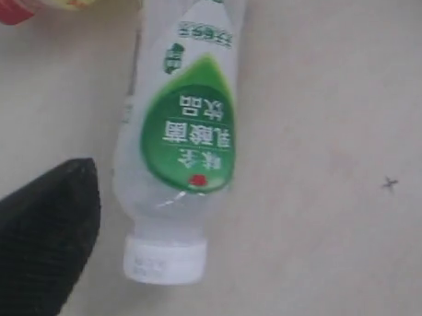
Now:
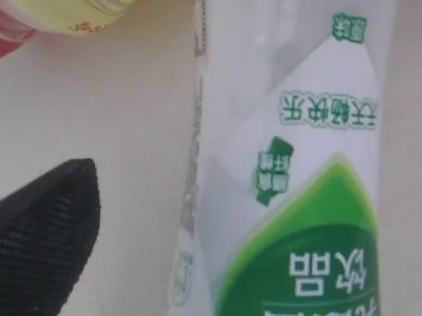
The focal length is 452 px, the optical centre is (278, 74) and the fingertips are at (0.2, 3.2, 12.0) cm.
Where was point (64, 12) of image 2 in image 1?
out of view
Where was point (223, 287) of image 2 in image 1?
[147, 113]
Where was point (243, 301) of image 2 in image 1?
[156, 117]
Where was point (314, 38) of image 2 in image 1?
out of view
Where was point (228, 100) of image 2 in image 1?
[153, 27]
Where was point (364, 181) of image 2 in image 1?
[222, 70]
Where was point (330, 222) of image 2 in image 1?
[202, 84]
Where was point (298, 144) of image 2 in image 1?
[187, 46]
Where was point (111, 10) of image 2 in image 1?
out of view
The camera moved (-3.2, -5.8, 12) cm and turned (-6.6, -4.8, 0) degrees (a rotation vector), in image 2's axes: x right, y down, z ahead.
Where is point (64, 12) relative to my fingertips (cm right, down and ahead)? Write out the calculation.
In image 1: out of view, so can't triangulate
Depth by eye ≈ 15.7 cm
Right of the camera = (x − centre x) × depth / focal length = (64 − 278) × 15.7 / 452 = -7.4 cm
Down from the camera = (y − centre y) × depth / focal length = (12 − 74) × 15.7 / 452 = -2.2 cm
From the fingertips = (right, down, depth) − fingertips = (-7.4, -2.2, 15.7) − (0.2, 3.2, 12.0) = (-7.6, -5.4, 3.7) cm
Would the fingertips close on that exact spot? no
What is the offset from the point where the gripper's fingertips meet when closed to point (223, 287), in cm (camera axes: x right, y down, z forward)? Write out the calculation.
In image 1: (147, 113)
Lens distortion: small
With the camera's turn undone = (147, 113) rotated by (6.6, 4.8, 0) degrees = (188, 61)
Shift in y = 61 − 287 = -226 px
Pixels from centre = 61 − 74 = -13 px
Depth = (focal length × move down − pixels from centre × move ahead) / shift = (452 × (-5.8) − (-13) × 12) / (-226) = (-2621.6 − (-156)) / (-226) = -2465.6 / (-226) = 10.9 cm
Right of the camera = (x − centre x) × depth / focal length = (223 − 278) × 10.9 / 452 = -1.3 cm
Down from the camera = (y − centre y) × depth / focal length = (287 − 74) × 10.9 / 452 = 5.1 cm
From the fingertips = (right, down, depth) − fingertips = (-1.3, 5.1, 10.9) − (0.2, 3.2, 12.0) = (-1.5, 1.9, -1.1) cm
Would the fingertips close on that exact spot? maybe
